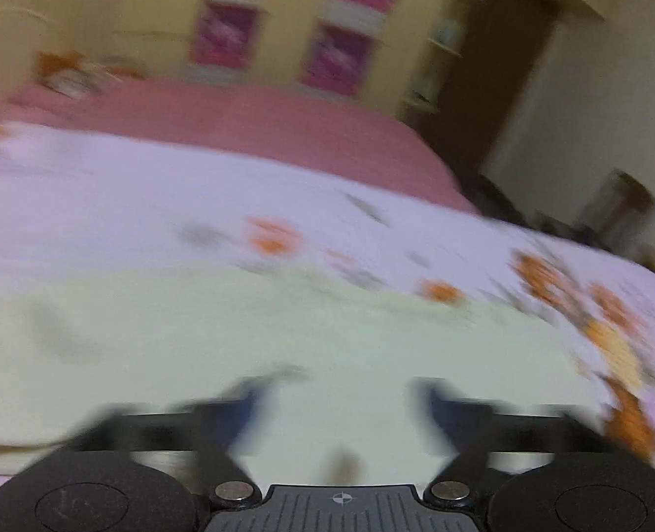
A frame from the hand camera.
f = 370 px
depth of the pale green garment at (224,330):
206 millimetres
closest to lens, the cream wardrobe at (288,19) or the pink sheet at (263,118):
the pink sheet
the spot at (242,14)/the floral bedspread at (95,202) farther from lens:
the spot at (242,14)
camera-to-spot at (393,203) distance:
416 millimetres
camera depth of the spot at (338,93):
2279 millimetres
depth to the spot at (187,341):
191 millimetres
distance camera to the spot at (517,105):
2790 millimetres
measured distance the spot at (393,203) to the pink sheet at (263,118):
1098 millimetres
